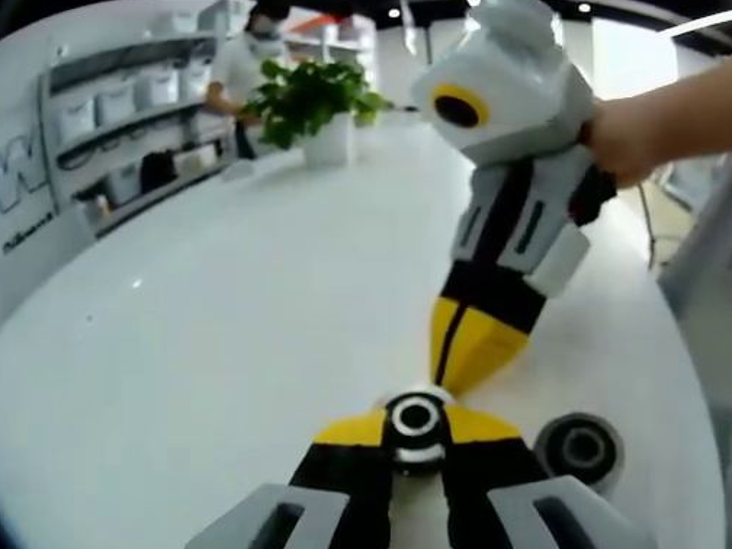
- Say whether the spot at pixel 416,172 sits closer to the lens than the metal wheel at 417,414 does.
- no
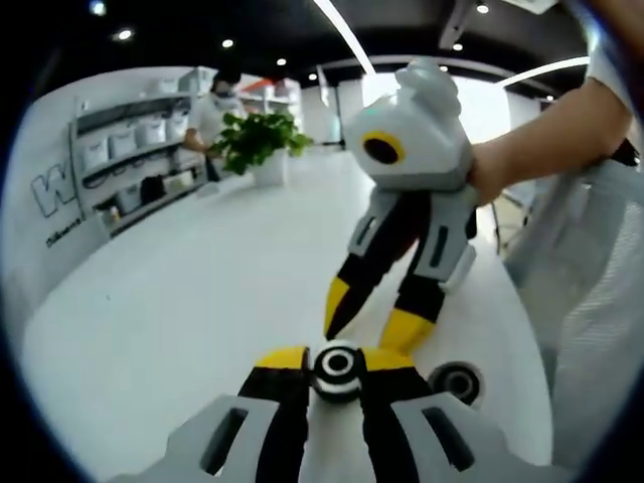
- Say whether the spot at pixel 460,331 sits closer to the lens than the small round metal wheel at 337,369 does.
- no
